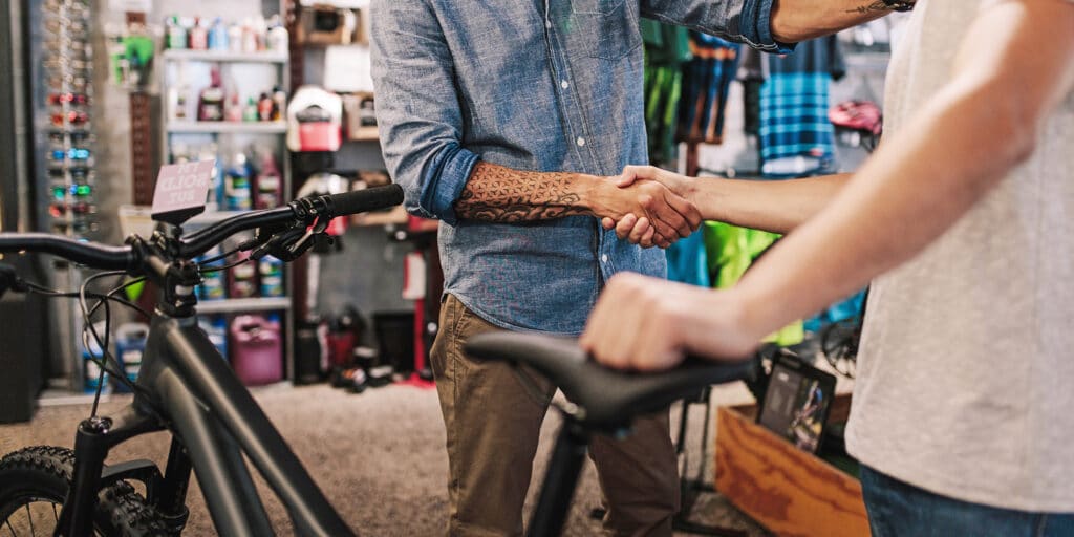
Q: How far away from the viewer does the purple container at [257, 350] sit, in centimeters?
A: About 498.5 centimeters.
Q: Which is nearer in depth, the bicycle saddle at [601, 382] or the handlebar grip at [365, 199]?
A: The bicycle saddle sits closer.
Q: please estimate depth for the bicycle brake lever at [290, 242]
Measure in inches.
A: Roughly 73.6 inches.
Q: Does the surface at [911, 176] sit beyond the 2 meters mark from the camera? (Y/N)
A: N
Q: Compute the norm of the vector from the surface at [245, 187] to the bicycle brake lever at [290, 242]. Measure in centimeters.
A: They're about 319.7 centimeters apart.
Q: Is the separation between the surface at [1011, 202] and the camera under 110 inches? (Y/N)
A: Y
